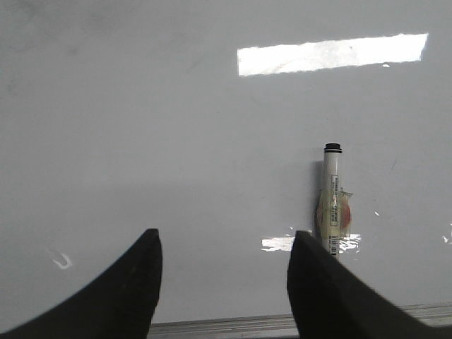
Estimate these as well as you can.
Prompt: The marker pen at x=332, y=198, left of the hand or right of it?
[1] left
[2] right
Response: 2

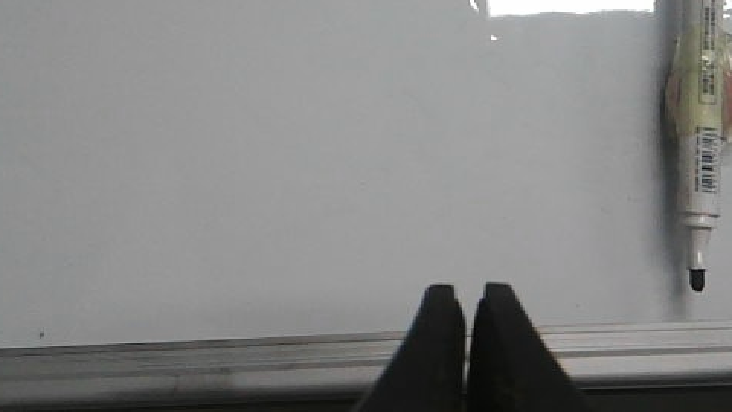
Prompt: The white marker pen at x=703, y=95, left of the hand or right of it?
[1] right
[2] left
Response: 1

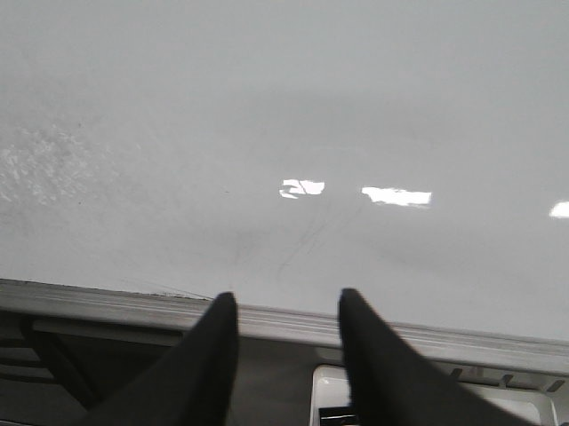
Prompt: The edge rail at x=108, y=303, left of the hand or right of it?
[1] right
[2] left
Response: 2

